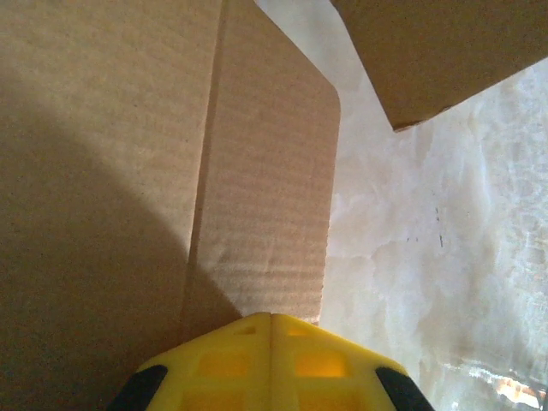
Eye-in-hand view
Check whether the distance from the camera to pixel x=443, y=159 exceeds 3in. yes
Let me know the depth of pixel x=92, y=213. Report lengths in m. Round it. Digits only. 0.07
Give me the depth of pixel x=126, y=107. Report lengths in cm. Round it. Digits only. 8
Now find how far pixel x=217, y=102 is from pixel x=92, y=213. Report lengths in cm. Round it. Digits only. 4
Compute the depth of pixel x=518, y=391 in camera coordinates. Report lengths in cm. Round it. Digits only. 24
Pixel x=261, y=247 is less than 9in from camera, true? yes
